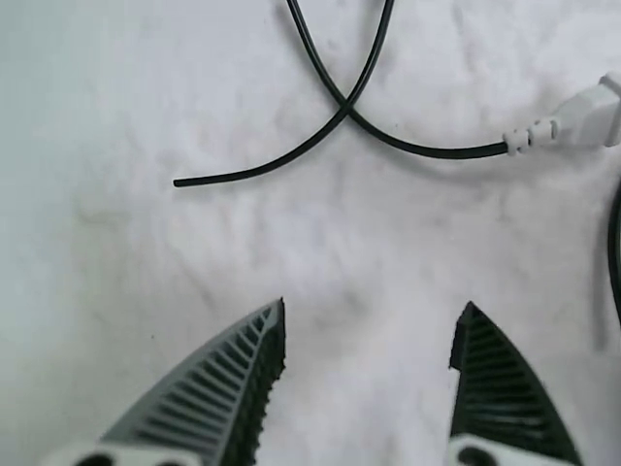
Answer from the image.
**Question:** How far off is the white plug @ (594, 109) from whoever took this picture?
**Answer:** The white plug @ (594, 109) sits about 0.131m away.

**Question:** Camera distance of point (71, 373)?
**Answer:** Around 0.166m.

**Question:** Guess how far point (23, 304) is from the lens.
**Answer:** Looks like 0.172m.

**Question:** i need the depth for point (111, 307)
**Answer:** 0.166m, roughly.

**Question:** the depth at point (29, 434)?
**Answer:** Its depth is about 0.166m.

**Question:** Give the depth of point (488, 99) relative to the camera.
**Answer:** Roughly 0.151m.

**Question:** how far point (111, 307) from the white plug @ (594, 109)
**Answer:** Straight line: 0.174m.

